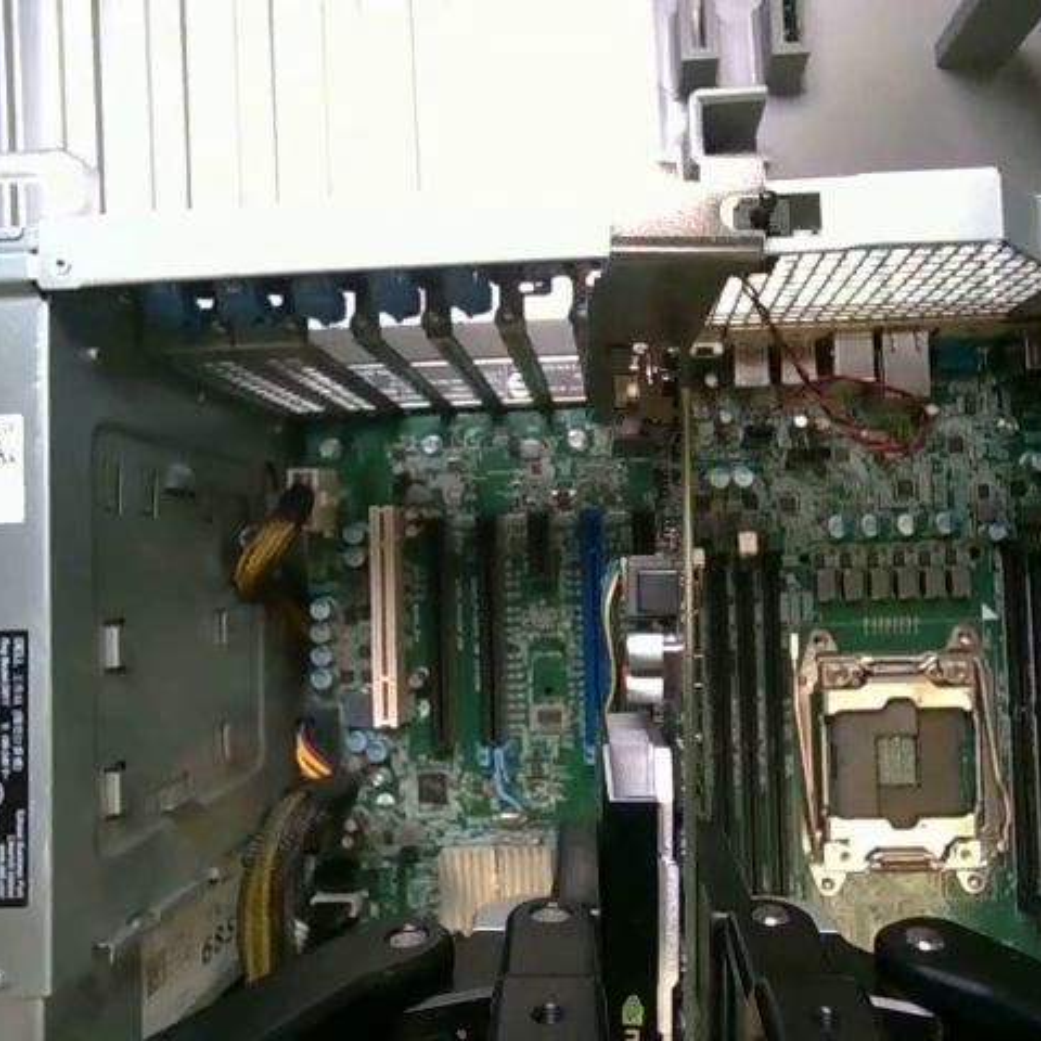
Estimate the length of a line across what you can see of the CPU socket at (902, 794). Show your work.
True size ≈ 8.2 cm
Endpoints: (901, 656), (904, 871)
Apparent size = √((904 - 901)² + (871 - 656)²) = 215 px
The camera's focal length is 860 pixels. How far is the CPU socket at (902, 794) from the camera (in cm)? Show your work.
Depth = focal length · true size / apparent size = 860 · 8.2 / 215 = 32.8 cm
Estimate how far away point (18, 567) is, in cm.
20.0
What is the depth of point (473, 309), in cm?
22.8
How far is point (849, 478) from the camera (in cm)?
33.6
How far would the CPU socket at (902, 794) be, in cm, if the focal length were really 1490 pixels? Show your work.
Depth = focal length · true size / apparent size = 1490 · 8.2 / 215 = 56.8 cm
